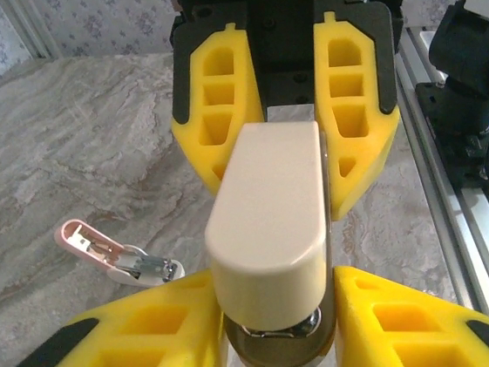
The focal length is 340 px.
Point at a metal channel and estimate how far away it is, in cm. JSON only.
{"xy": [116, 254], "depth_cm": 31.3}
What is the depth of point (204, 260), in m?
0.33
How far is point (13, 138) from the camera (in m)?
0.50
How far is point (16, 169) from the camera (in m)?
0.45
